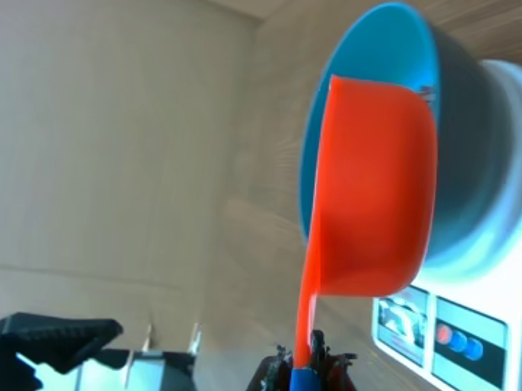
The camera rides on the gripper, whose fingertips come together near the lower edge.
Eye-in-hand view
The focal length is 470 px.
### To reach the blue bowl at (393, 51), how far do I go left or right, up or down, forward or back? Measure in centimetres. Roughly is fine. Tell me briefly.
Shift 5cm right, 4cm up and 26cm forward.

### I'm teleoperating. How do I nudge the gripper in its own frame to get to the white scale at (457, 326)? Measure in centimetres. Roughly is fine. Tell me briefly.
It's 9cm right, 12cm down and 17cm forward.

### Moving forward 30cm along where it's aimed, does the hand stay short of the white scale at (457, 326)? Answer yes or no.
No

